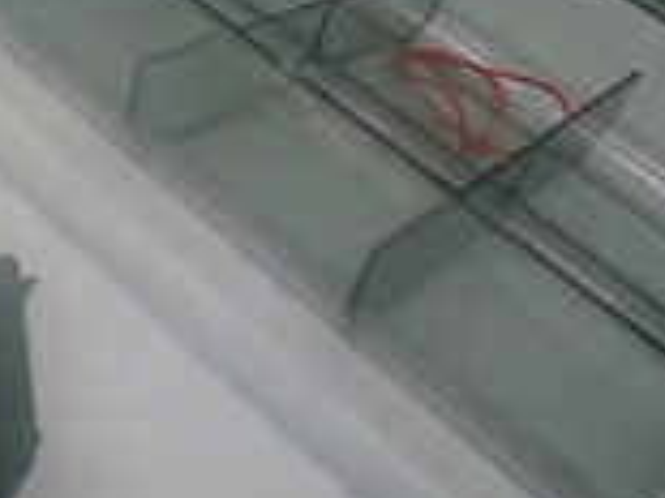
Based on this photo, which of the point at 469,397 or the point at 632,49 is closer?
the point at 469,397

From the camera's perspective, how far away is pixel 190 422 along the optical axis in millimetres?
154

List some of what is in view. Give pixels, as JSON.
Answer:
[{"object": "clear compartment box", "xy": [405, 148]}]

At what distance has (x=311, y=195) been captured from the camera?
0.537 feet

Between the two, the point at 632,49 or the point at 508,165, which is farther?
the point at 632,49

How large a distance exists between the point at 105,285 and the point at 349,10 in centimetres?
9.6

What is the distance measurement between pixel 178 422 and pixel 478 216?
0.06 m

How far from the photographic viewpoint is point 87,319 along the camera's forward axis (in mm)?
162

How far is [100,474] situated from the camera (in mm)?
142

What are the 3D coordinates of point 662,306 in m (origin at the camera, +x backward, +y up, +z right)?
(-0.199, -0.012, 0.070)

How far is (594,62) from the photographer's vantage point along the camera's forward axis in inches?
9.81

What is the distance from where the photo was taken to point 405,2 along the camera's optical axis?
248 millimetres

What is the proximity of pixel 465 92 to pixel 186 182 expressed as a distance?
98 mm

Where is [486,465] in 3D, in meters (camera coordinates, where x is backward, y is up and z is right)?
(-0.168, -0.039, 0.028)

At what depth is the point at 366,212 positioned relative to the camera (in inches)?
6.15

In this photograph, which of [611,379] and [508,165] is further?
[508,165]

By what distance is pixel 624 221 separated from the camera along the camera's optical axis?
0.736 ft

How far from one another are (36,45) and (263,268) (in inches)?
2.69
